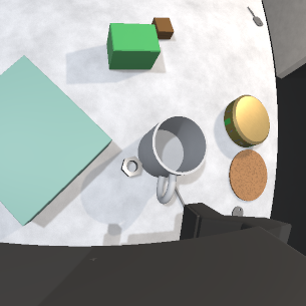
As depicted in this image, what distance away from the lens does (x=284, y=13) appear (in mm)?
1350

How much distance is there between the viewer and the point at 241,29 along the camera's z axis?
459 millimetres

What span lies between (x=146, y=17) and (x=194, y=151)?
25.9 cm

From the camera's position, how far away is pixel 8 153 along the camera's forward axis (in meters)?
0.251

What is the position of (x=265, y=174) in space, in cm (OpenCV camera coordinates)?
(20.8, 4.1, 40.9)

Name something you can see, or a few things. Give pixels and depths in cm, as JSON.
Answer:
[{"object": "box", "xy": [26, 139], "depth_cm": 26.0}, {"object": "can", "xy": [247, 121], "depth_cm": 37.4}, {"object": "coaster", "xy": [248, 174], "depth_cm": 39.7}, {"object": "block", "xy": [131, 46], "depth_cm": 30.9}, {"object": "key", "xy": [238, 212], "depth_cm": 38.3}, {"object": "mug", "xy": [174, 152], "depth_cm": 36.2}]

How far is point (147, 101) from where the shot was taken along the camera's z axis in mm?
367

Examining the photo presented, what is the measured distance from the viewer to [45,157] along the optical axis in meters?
0.265

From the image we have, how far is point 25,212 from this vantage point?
248mm

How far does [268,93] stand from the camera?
0.447 meters

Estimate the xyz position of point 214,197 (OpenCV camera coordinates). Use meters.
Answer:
(0.101, 0.070, 0.376)

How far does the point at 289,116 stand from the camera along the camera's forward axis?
1.434 metres
